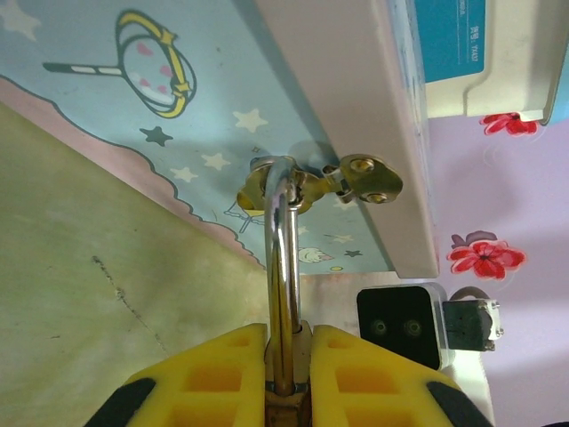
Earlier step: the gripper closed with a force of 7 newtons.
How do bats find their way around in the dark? Many bats make high-pitched sounds and listen for the echoes.
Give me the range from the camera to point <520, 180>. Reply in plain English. About 62.7 cm.
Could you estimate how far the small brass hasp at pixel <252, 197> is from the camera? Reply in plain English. Its depth is about 9.1 cm.
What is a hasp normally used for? Fastening a lid or door shut
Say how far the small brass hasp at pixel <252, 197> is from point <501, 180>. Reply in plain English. Straight line: 68.8 cm.
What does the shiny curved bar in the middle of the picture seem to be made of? Shiny metal
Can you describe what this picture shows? A yellow gripper is at a shiny metal shackle by a brass-colored latch on a pale box decorated with stars, with red flowers on a light purple surface nearby.
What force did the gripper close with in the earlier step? 7 newtons
